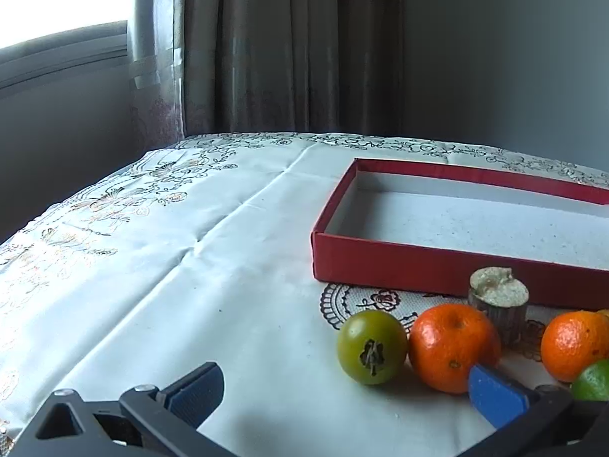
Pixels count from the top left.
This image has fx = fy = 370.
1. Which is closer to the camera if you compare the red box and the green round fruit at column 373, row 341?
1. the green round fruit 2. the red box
1
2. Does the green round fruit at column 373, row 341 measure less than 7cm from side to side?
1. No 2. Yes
2
